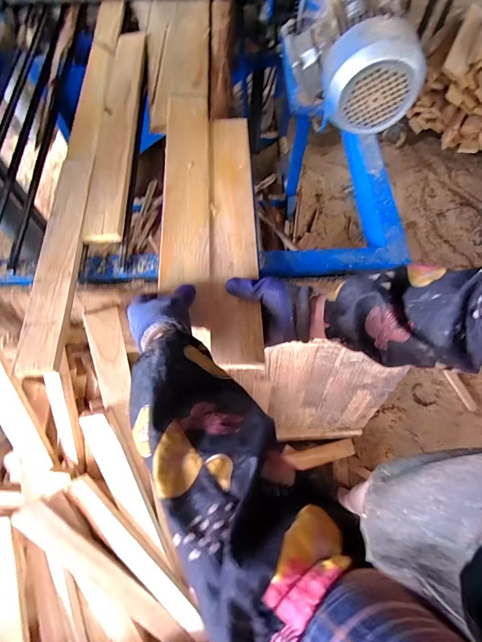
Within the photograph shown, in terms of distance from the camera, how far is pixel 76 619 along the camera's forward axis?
0.76 m

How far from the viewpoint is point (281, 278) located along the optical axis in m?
0.56

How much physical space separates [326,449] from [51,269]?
978 mm

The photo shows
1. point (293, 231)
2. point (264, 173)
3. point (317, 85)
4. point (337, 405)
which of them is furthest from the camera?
point (264, 173)

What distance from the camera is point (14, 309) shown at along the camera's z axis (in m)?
0.57

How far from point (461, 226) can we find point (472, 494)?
4.742ft

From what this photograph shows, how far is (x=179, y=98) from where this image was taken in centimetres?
66.3

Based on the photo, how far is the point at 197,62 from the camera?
68.3cm

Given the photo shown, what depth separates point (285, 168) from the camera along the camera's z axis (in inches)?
61.62

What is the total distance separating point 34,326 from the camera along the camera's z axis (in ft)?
1.55

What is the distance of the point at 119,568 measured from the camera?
0.68 metres

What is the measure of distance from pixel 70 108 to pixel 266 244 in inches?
31.50

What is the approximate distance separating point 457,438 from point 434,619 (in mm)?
1274

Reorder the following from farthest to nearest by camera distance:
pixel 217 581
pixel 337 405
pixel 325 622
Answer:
pixel 337 405 > pixel 217 581 > pixel 325 622

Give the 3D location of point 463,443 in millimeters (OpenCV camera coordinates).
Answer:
(778, 429, 1201)

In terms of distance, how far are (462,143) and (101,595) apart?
2.03m

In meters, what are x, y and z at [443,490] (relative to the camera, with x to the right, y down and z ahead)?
(0.320, 0.268, 0.543)

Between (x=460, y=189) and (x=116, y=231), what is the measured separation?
5.886 feet

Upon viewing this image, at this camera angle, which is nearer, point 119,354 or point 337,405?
point 119,354

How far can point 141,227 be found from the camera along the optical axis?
4.723ft

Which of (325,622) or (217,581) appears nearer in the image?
(325,622)

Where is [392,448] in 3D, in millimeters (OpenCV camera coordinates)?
(529, 447, 1200)

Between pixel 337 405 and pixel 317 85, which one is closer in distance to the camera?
pixel 317 85
